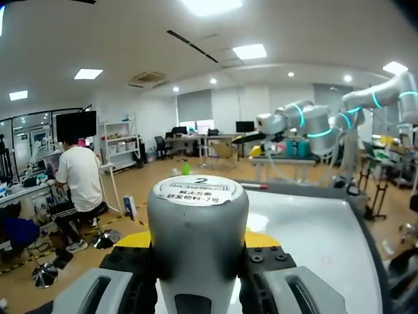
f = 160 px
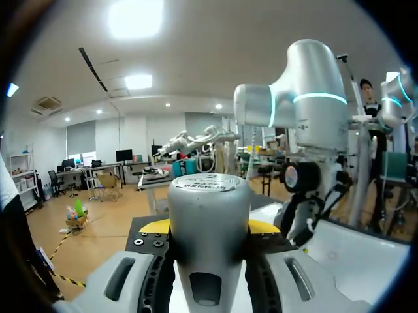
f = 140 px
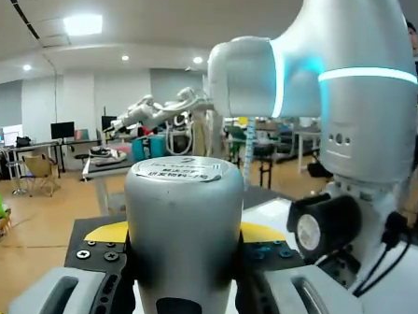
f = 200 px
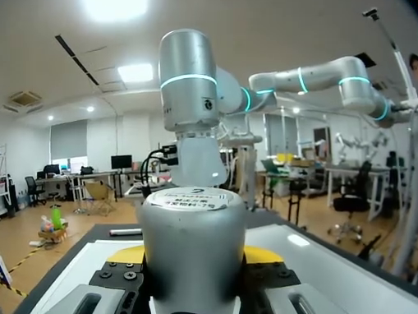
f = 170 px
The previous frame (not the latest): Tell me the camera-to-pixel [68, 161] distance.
Approx. 12.9 feet
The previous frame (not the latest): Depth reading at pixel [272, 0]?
Approx. 6.5 feet
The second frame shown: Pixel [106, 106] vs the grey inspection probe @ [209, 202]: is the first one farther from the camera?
Yes
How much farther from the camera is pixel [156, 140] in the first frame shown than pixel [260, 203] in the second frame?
16.1 feet
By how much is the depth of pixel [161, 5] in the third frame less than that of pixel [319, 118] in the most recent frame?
8.8 feet
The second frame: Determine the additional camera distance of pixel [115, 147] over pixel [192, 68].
Approx. 5.8 feet
